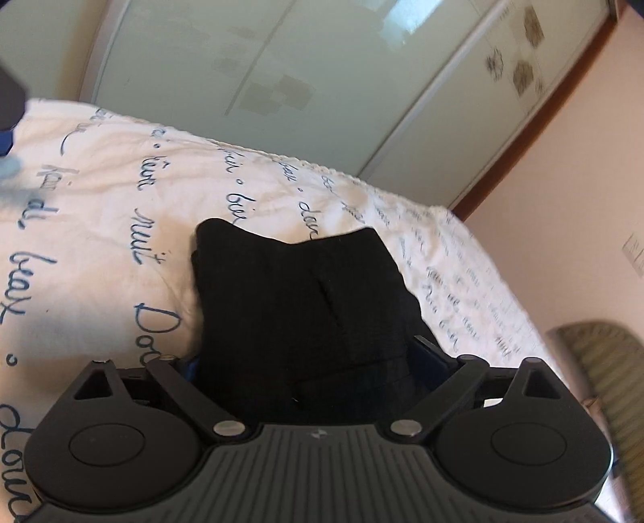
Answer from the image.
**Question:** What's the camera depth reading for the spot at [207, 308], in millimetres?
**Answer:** approx. 119 mm

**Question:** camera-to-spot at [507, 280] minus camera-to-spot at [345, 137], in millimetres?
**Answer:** approx. 532 mm

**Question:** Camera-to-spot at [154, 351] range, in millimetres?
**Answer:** approx. 111 mm

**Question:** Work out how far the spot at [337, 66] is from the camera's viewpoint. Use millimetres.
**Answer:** approx. 562 mm

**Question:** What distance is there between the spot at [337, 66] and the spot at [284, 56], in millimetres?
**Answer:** approx. 130 mm

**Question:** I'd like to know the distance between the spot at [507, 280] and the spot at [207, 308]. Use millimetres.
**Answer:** approx. 1509 mm

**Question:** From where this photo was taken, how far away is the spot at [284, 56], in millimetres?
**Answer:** approx. 497 mm

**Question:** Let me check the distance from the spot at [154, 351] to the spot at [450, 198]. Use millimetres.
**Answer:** approx. 1484 mm

